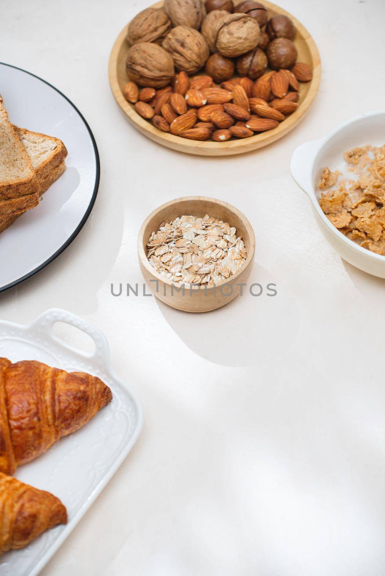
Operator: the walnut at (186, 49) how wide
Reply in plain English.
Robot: 32 mm, roughly.
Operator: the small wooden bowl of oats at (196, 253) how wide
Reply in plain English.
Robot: 83 mm, roughly.
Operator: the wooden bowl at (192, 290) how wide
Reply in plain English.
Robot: 82 mm, roughly.
